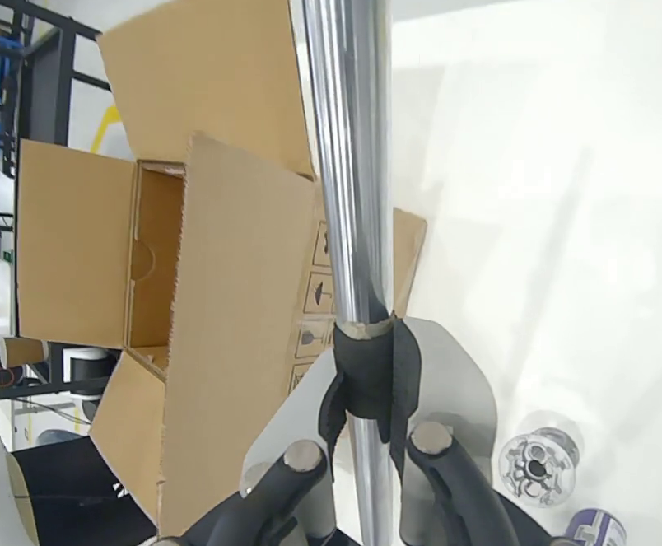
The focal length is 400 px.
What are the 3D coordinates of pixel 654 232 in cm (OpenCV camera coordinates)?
(24.6, -3.2, 27.6)

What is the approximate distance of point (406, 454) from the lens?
0.08 m

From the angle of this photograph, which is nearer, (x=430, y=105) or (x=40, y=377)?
(x=430, y=105)

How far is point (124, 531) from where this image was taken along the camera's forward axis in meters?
0.93

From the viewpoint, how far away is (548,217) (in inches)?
13.04

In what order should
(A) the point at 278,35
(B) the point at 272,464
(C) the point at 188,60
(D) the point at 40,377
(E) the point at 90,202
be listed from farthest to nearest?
(D) the point at 40,377, (E) the point at 90,202, (C) the point at 188,60, (A) the point at 278,35, (B) the point at 272,464

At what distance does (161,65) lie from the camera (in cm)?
37.7

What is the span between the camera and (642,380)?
0.892ft

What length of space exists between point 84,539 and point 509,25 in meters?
1.20

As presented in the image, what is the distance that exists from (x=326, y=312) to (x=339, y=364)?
0.20 m

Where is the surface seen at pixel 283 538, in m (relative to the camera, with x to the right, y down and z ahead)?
(-0.010, 0.050, 0.070)

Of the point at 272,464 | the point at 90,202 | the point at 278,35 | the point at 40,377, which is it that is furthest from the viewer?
the point at 40,377

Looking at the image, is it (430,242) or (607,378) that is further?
(430,242)

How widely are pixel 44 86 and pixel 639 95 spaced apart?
1.14 m

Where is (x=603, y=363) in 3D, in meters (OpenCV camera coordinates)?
(0.222, 0.074, 0.292)

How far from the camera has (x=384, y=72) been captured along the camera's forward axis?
8.4cm

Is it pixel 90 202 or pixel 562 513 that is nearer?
pixel 562 513

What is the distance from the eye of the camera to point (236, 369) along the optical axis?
24.5 cm

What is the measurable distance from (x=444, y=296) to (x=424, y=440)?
13.07 inches

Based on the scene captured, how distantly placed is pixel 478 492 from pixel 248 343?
0.20 metres

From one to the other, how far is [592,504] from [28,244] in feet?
2.12

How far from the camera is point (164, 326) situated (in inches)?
22.17

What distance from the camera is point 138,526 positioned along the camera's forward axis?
0.95m
